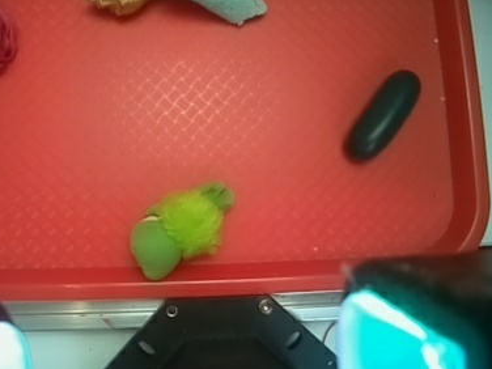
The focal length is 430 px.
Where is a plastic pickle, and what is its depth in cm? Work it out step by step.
Location: (382, 114)
Endpoints: (353, 160), (414, 73)
Span in the image = √((414 − 353)² + (160 − 73)²) = 106 px
Physical span ≈ 7.0 cm
Distance from the camera = focal length × physical span / span in the image = 430 × 7.0 / 106 = 28.4 cm
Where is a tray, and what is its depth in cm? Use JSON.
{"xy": [54, 246], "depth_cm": 28.2}
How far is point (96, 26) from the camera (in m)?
0.294
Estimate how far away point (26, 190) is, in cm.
28.5
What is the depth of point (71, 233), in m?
0.283
